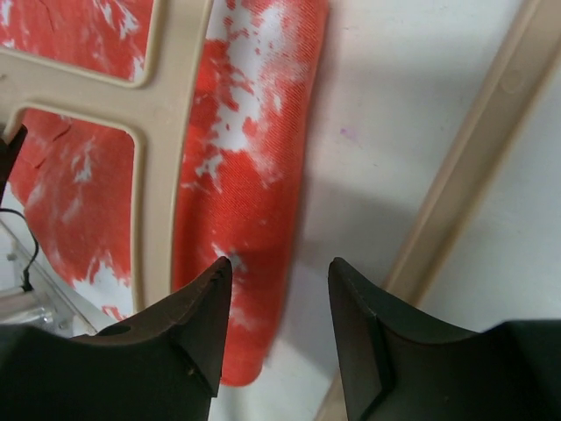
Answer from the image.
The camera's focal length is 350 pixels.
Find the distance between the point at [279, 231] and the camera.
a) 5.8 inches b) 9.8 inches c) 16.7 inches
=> a
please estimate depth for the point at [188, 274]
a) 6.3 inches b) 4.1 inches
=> a
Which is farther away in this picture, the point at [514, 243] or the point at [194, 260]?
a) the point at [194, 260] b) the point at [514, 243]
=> a
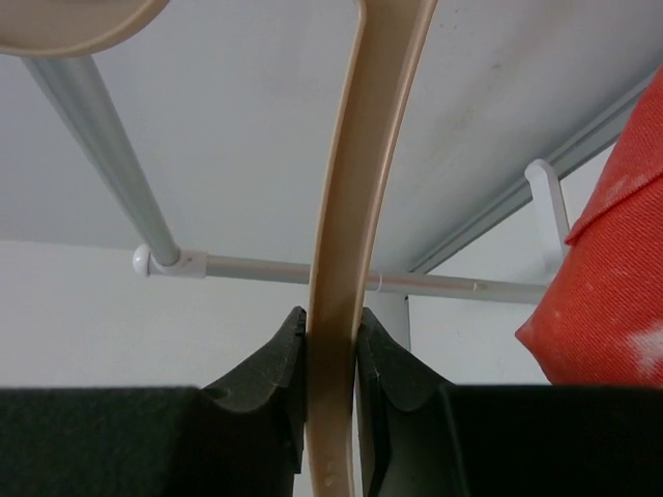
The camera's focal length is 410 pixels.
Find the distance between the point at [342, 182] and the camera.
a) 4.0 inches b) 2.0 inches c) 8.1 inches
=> a
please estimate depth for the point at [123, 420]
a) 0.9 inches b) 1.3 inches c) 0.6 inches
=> b
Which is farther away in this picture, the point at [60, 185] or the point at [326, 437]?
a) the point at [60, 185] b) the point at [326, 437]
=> a
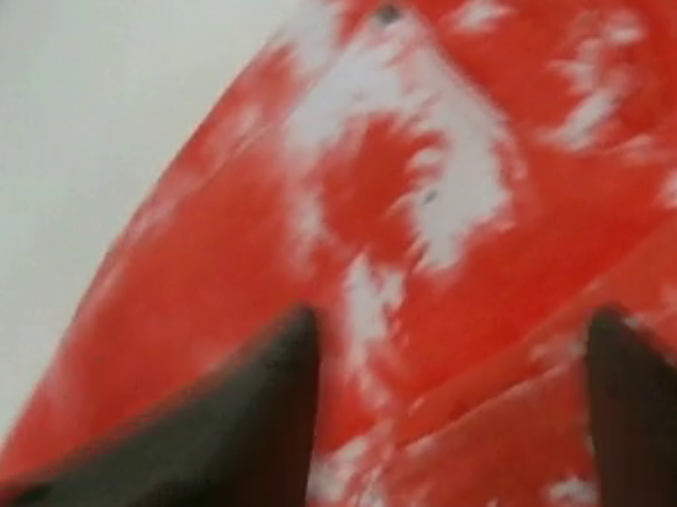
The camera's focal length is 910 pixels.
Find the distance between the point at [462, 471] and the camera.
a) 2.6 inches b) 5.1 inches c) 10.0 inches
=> c
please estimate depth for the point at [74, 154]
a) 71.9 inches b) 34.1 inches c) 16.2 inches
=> c
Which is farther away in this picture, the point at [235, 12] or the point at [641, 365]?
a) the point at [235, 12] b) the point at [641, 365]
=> a
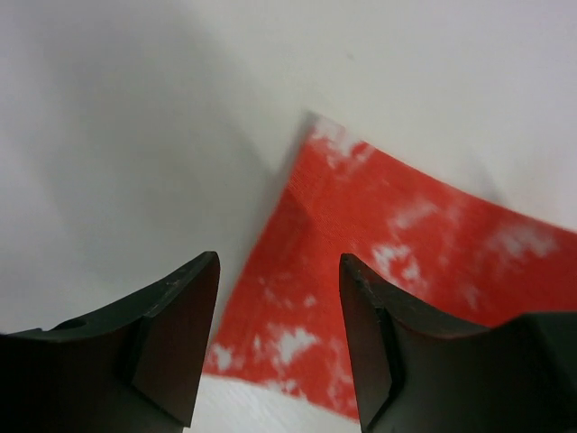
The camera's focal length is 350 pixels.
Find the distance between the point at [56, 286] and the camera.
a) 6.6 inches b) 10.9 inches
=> a
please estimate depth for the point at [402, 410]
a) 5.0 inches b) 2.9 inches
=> b
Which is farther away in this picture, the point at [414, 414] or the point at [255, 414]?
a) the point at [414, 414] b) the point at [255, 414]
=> b
